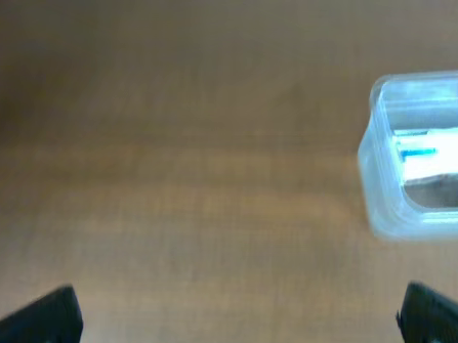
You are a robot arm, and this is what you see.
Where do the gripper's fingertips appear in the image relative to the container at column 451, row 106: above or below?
The gripper's fingertips appear below the container at column 451, row 106 in the image.
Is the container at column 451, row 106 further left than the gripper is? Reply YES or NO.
NO
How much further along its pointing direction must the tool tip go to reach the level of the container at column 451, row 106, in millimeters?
Close to 255 mm.
